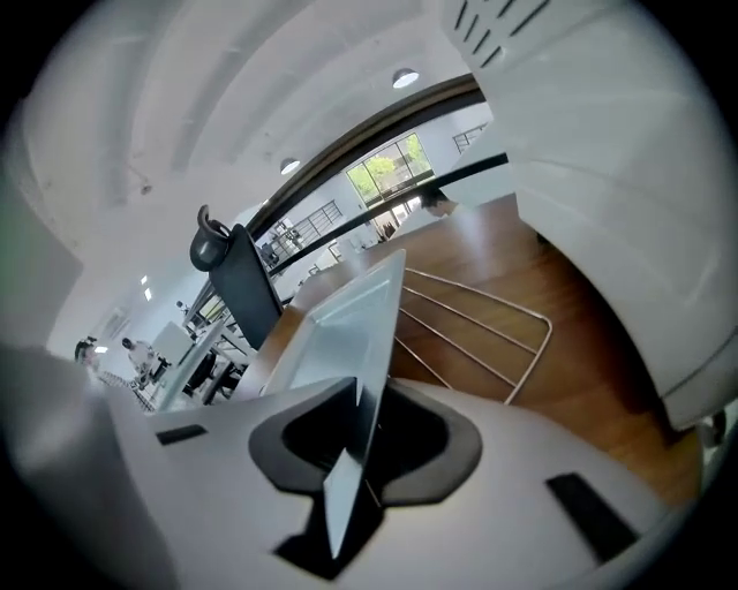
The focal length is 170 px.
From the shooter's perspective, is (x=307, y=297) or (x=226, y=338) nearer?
(x=307, y=297)

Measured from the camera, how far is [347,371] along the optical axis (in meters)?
0.149

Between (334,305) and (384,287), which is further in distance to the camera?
(334,305)

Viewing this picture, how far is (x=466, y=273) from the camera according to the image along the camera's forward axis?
0.647 feet

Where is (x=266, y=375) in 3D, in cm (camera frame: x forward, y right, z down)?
(26.3, -17.8, 14.6)

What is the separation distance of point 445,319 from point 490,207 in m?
0.261

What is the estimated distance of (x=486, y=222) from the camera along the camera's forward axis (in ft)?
0.811

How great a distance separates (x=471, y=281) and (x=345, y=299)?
152mm

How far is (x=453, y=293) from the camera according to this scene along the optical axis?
18.7 centimetres

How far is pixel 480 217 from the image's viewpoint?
0.268 m

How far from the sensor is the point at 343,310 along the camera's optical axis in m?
0.221

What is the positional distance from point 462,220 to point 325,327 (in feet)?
1.001

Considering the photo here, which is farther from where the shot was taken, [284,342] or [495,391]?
[284,342]

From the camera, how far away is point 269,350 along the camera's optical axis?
326 mm

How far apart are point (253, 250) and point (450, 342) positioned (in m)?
0.519

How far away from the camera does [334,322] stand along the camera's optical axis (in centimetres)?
22.6

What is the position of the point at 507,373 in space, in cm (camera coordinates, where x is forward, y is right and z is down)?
(10.0, 10.2, 6.0)

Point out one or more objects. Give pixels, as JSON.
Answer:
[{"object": "oven", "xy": [611, 197]}]
